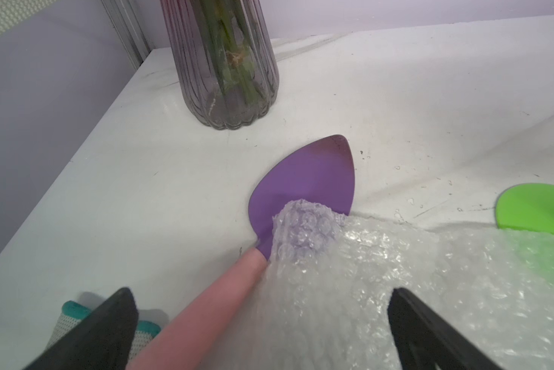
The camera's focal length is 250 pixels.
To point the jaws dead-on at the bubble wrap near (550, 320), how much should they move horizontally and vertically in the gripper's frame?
5.9 in to the right, 1.7 in down

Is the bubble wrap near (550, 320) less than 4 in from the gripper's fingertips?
nope

